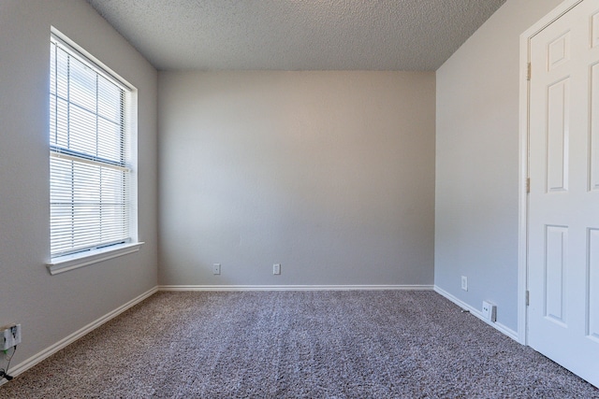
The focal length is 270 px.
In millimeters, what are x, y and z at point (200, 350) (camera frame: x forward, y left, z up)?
(1843, 671, -1030)

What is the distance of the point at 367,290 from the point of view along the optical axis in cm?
312

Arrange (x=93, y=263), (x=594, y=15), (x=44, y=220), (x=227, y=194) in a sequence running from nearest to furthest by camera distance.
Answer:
(x=594, y=15) < (x=44, y=220) < (x=93, y=263) < (x=227, y=194)

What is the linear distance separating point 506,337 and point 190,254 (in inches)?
119

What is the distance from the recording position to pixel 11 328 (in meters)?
1.50

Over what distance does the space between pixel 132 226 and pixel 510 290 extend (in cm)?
338

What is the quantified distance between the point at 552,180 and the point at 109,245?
3438mm

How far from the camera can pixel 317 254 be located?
10.3 feet

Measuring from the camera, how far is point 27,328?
1.63 m

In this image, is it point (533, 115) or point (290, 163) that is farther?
point (290, 163)

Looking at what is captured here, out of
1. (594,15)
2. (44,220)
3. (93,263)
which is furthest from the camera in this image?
(93,263)

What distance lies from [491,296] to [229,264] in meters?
2.55

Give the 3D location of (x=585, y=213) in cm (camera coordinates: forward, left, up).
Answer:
(149, -157, -8)

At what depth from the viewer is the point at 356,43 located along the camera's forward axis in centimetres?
257

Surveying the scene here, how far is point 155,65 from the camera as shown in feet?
9.93

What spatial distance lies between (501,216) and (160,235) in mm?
3347

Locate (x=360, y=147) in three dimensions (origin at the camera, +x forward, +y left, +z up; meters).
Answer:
(3.14, -0.71, 0.61)

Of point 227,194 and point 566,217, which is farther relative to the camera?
point 227,194

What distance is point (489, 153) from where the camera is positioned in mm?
2258

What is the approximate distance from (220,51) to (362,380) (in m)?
3.01

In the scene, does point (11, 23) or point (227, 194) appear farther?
point (227, 194)

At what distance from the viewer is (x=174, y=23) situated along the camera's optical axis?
2309 mm

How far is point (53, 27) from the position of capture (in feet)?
5.94
